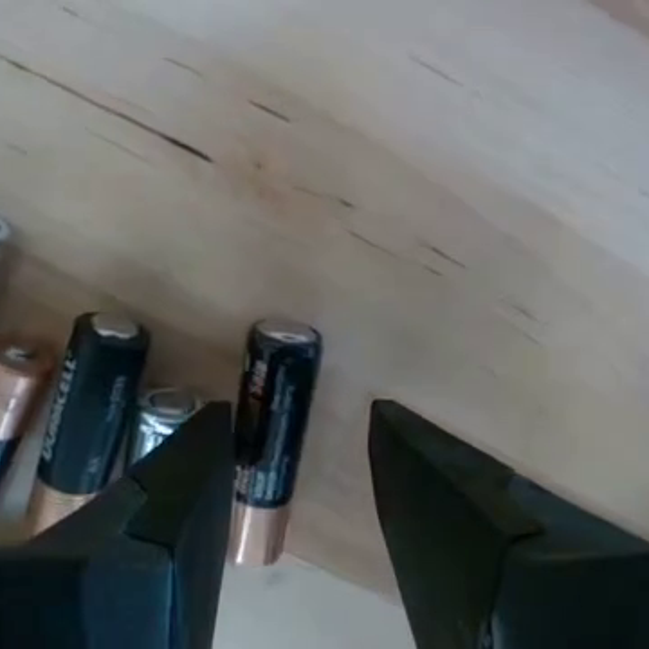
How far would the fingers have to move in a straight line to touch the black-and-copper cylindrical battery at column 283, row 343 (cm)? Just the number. 1.7
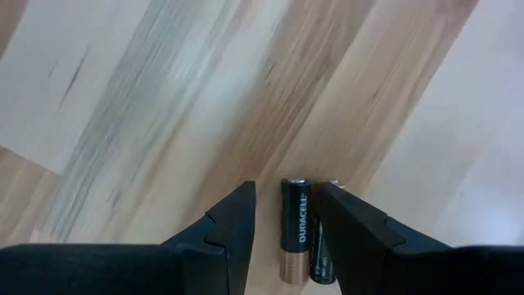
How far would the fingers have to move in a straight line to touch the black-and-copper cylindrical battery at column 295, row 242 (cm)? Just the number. 2.8
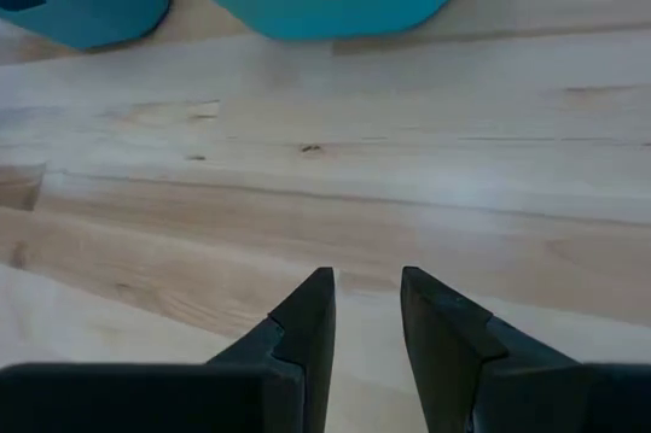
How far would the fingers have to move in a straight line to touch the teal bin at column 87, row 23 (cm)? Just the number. 27.2
